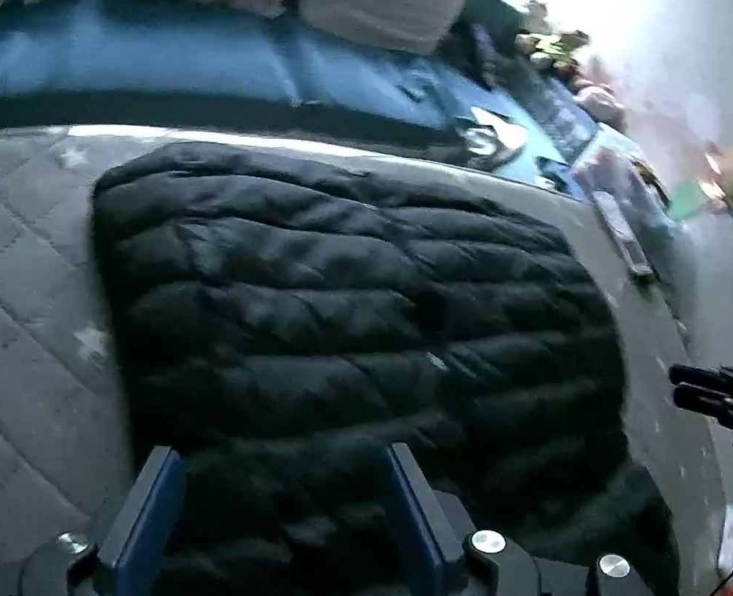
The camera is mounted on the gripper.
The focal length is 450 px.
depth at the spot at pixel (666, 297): 77.2 centimeters
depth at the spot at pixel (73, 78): 87.4 centimeters
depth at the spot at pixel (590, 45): 179.2 centimeters
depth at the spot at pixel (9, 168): 26.8 centimeters
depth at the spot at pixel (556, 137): 181.5 centimeters
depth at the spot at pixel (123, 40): 101.2 centimeters
